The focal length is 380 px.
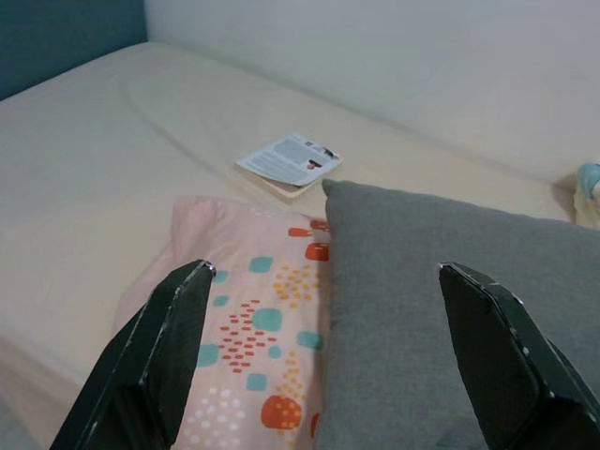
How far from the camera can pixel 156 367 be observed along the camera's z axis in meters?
0.07

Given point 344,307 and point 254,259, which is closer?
point 344,307

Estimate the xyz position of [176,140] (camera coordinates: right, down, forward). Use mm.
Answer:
(-263, -165, 782)

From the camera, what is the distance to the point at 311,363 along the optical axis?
0.35 metres

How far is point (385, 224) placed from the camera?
0.37 m

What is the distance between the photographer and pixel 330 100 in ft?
3.18

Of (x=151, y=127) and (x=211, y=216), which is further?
(x=151, y=127)

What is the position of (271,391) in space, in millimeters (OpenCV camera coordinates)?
(-30, 151, 335)

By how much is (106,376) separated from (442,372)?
0.27 m

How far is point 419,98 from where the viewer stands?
88.3 cm

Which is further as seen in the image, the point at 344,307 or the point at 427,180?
the point at 427,180

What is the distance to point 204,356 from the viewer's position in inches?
14.01

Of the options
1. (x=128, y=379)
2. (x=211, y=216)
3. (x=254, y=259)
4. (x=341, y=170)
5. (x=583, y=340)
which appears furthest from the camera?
(x=341, y=170)

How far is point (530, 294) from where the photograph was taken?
32.7cm

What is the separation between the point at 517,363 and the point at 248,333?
1.026 ft

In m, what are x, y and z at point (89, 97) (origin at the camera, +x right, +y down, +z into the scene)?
(-0.477, -0.271, 0.842)

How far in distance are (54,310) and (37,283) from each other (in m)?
0.06

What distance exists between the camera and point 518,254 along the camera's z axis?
353mm

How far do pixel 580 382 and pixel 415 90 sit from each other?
0.90 metres

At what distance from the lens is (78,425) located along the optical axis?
0.06m

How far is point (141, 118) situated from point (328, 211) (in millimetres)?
589

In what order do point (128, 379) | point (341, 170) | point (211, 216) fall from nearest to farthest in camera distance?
1. point (128, 379)
2. point (211, 216)
3. point (341, 170)

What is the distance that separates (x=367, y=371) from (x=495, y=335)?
0.742 ft
